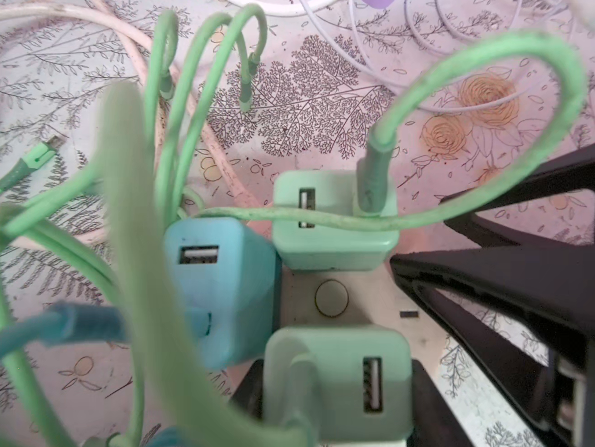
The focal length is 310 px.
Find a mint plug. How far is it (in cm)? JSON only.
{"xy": [339, 383], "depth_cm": 7.9}
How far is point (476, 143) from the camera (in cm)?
18.6
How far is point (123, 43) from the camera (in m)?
0.205
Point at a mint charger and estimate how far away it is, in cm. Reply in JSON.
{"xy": [329, 221], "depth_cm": 9.8}
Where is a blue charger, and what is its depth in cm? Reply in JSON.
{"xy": [221, 288], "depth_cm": 9.6}
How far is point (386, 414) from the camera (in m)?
0.077
